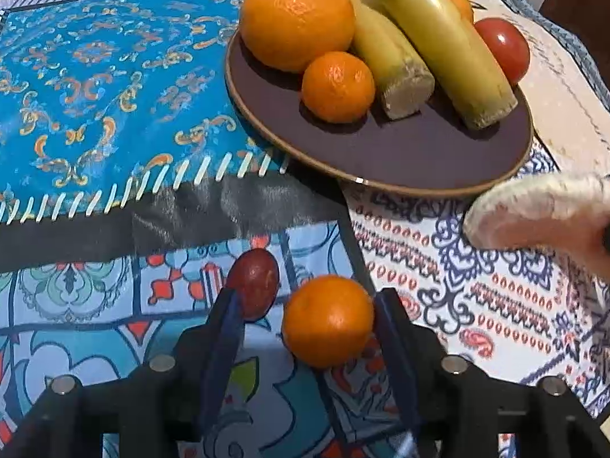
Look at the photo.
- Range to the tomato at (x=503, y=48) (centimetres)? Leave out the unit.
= 17.9
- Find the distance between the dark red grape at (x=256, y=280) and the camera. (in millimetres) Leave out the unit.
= 127
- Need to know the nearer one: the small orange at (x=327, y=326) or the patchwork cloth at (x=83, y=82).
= small orange
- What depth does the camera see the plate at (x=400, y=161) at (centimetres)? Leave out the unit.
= 17.3
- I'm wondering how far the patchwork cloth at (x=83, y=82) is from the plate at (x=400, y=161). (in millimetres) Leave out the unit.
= 195
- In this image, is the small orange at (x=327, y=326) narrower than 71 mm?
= yes
